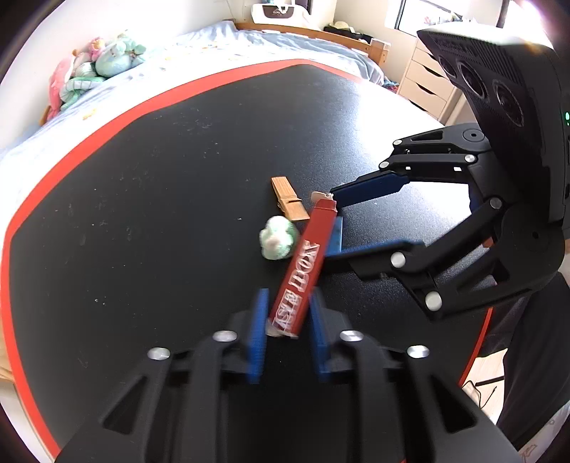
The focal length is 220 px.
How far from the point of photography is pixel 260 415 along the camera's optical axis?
0.312 ft

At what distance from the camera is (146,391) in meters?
0.04

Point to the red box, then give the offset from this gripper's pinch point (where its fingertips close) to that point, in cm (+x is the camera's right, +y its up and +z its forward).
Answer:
(303, 267), offset (0.9, 2.0, -1.2)

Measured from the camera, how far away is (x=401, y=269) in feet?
0.30

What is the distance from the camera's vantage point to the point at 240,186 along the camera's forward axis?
170 millimetres

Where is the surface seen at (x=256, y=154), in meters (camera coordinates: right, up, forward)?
(-0.029, 0.081, 0.190)

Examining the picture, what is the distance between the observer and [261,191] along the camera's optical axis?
16.9 centimetres

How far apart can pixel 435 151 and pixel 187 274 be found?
0.18 m

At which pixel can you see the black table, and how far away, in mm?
[143, 178], 168 mm

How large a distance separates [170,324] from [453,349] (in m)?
0.20

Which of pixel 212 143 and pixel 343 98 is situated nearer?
pixel 212 143

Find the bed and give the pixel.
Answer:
(221, 46)

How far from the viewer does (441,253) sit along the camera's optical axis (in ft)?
0.26

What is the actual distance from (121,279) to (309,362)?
140 millimetres

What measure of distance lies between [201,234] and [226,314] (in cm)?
6.0

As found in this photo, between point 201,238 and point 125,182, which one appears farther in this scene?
point 125,182

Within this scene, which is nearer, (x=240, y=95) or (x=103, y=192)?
(x=103, y=192)

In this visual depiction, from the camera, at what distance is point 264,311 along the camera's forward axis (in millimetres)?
101

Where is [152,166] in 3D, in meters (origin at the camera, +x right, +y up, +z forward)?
(-0.133, 0.073, 0.176)

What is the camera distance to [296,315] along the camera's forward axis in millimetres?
110
